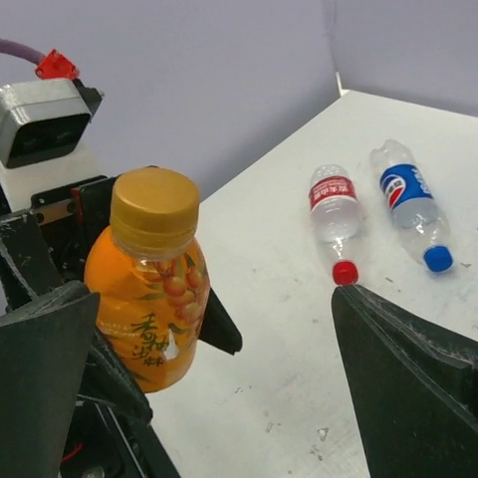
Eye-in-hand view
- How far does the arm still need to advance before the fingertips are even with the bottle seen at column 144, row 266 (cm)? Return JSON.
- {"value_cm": 3.3}
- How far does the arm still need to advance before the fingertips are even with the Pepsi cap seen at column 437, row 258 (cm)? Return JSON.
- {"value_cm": 23.0}
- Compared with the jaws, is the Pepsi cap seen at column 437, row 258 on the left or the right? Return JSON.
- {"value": "right"}
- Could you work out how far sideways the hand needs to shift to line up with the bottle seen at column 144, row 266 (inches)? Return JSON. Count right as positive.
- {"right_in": -1.2}
